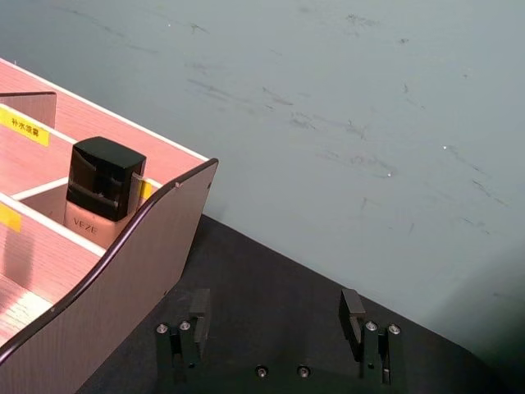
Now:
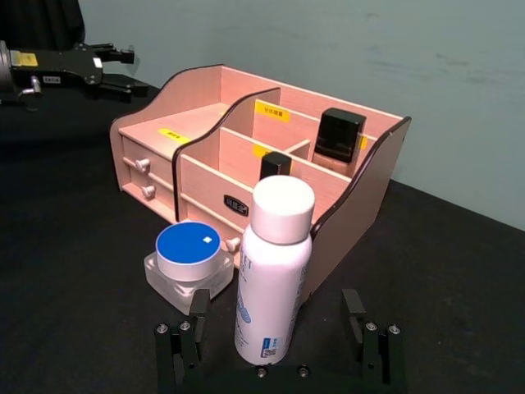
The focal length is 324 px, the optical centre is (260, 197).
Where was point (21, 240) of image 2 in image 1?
out of view
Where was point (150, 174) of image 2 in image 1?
out of view
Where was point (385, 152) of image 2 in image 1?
[172, 208]
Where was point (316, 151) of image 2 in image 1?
[69, 200]
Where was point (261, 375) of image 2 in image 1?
on the gripper
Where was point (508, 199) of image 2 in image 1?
[323, 247]
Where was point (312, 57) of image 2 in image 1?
[127, 62]
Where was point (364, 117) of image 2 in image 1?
[143, 157]
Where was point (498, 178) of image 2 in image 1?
[316, 226]
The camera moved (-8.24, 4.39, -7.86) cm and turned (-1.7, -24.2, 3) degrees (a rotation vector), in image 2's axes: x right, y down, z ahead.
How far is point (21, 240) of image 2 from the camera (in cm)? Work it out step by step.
Match in image 1: out of view, so can't triangulate
Depth by eye ≈ 32.8 cm
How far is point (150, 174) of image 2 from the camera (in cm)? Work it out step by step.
Match in image 1: out of view, so can't triangulate
Depth by eye ≈ 37.3 cm
